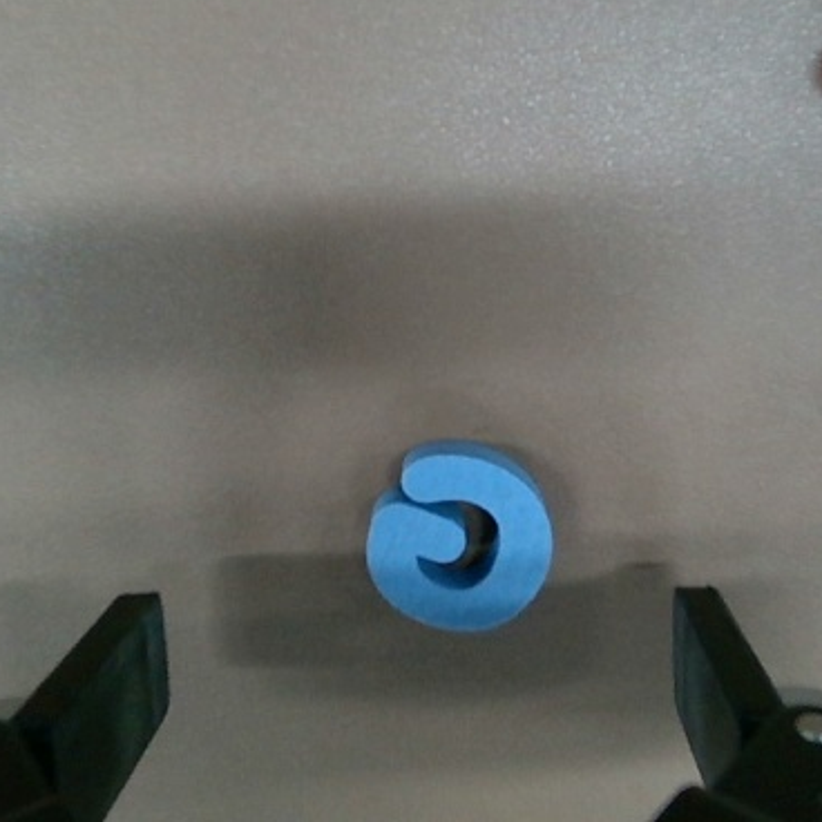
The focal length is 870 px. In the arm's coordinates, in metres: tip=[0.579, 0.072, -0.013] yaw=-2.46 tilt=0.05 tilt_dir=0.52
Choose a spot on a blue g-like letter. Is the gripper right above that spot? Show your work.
Blue g-like letter: at (425, 575)
Spot straight below the gripper: (421, 604)
Error right in the image ≈ 0.003 m
Error up in the image ≈ 0.013 m
Image right, in the arm's axes = (cos(yaw), sin(yaw)) = (cos(-2.46), sin(-2.46)) = (-0.777, -0.630)
Image up, in the arm's axes = (-sin(yaw), cos(yaw)) = (0.630, -0.777)
Move = error right * image right + error up * image up = 0.003 * (-0.777, -0.630) + 0.013 * (0.630, -0.777) = (0.006, -0.012) m
Goal = tip + move = (0.579, 0.072) + (0.006, -0.012) = (0.585, 0.060) m
Distance to move = sqrt(0.006^2 + (-0.012)^2) = 0.013 m
Lined up (within 0.02 m)? 0.013 < 0.02, so yes
